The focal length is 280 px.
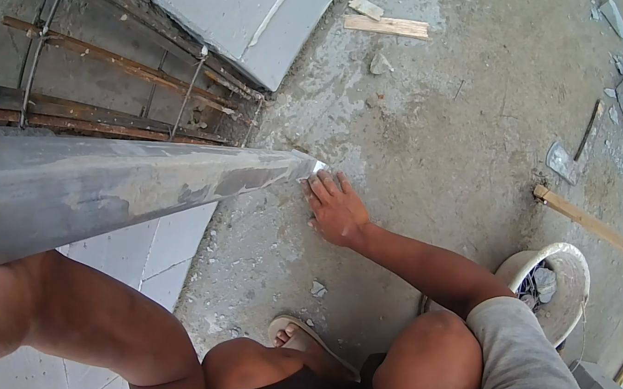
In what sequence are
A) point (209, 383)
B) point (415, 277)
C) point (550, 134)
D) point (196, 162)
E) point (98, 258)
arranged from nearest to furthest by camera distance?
point (196, 162)
point (209, 383)
point (98, 258)
point (415, 277)
point (550, 134)

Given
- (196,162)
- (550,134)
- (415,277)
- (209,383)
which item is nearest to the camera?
(196,162)

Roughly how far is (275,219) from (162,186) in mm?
477

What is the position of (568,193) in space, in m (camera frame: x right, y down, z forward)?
(0.616, 0.009, 0.468)

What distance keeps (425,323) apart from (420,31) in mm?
560

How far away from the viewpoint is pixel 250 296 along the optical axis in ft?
2.09

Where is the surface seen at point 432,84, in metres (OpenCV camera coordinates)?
(0.254, -0.229, 0.522)

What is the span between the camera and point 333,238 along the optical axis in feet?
1.68

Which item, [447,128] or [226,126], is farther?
[226,126]

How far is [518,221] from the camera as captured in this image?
0.51 m

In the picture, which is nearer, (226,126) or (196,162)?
(196,162)

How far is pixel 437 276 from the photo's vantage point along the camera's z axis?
349mm

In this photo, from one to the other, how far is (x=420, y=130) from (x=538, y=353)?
459mm

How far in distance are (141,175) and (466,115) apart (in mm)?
587

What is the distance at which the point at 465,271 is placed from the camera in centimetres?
31.4

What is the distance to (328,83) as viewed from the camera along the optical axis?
569 millimetres

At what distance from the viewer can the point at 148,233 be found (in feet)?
1.33

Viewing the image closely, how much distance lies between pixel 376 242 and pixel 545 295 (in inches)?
17.77

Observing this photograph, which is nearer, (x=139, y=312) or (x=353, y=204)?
(x=139, y=312)

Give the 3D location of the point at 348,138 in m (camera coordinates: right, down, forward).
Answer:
(0.076, -0.115, 0.571)

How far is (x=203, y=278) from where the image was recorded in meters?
0.66

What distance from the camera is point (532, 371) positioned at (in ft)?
0.51

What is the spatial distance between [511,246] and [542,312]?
189mm
